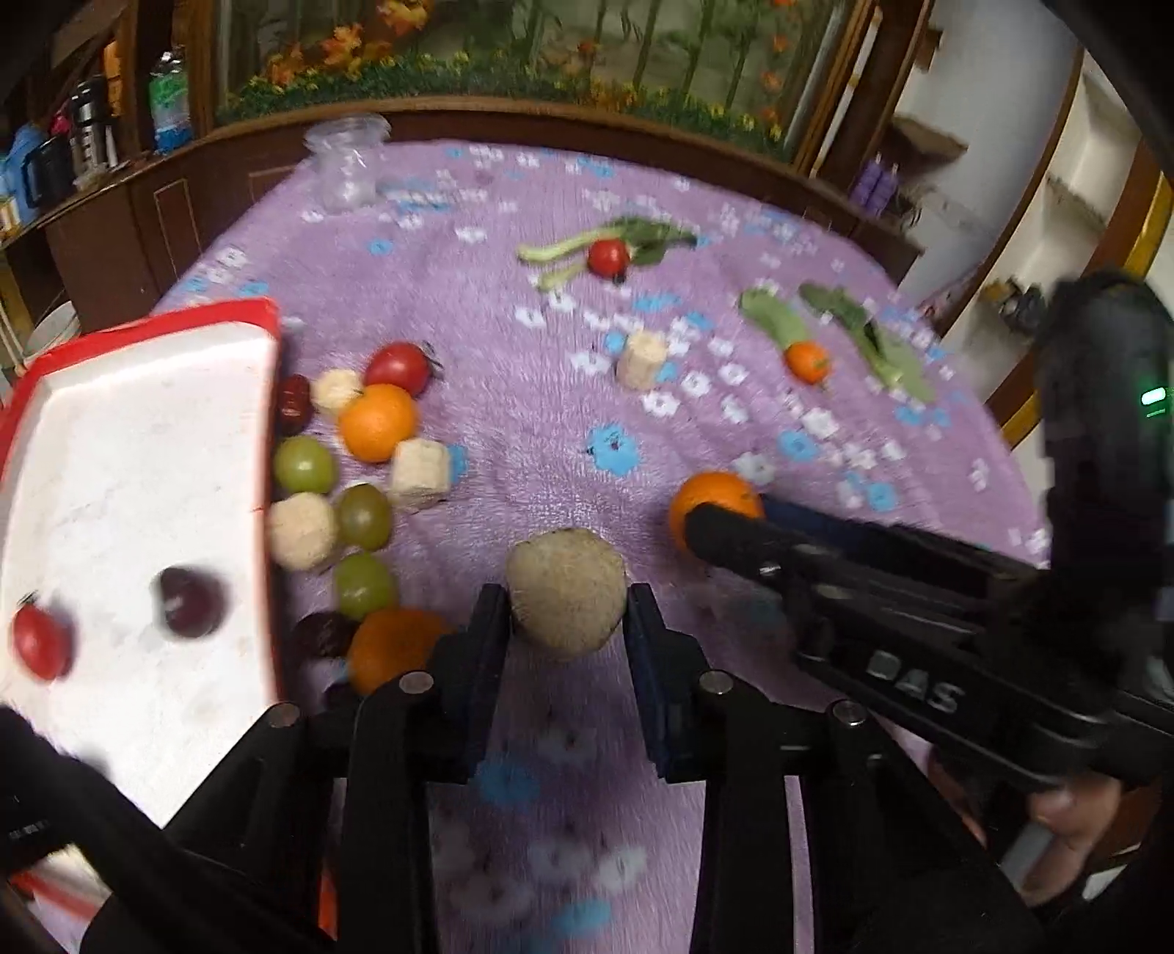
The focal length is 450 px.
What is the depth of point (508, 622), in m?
0.114
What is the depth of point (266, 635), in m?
0.117
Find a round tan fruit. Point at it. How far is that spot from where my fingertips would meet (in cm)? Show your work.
Where the fingertips would meet: at (563, 598), depth ≈ 13.1 cm
Round tan fruit: at (567, 599), depth ≈ 11.0 cm
Ahead = object depth − fingertip depth = 11.0 − 13.1 = -2.1 cm
Right of the fingertips ≈ 0.1 cm
Down from the fingertips ≈ -0.5 cm
Straight-line distance = √(ahead² + right² + down²) = √((-2.1)² + 0.1² + (-0.5)²) = 2.2 cm
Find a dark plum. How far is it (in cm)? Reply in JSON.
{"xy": [191, 602], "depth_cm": 11.7}
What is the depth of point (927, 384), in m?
0.367
